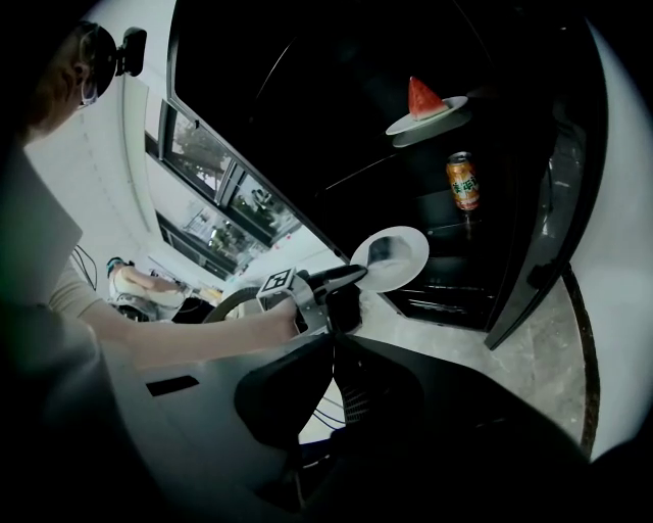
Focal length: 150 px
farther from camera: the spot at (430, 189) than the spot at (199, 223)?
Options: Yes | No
No
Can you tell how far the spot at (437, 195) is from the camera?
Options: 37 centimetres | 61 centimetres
37 centimetres
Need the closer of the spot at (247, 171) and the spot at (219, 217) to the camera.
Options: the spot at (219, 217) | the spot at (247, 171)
the spot at (247, 171)
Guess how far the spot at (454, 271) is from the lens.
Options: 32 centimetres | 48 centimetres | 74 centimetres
48 centimetres
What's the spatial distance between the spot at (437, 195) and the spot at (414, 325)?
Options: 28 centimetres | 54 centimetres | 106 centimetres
54 centimetres
